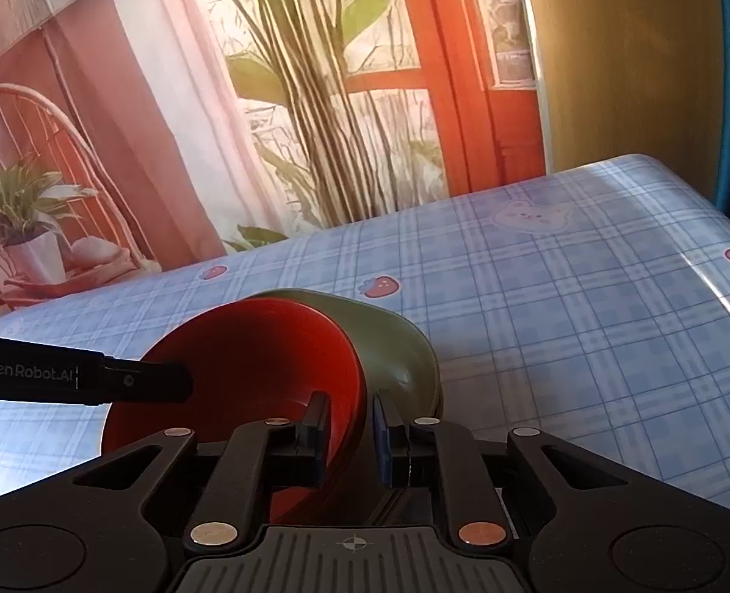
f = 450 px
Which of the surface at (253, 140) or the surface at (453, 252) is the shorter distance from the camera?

surface at (453, 252)

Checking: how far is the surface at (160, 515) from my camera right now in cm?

6

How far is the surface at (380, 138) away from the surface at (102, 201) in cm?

37

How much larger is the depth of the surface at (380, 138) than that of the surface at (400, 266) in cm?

9

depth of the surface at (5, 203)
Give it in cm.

52

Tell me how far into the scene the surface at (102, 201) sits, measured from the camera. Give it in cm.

52

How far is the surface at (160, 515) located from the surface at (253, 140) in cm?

45

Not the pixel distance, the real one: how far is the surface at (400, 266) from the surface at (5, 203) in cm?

61

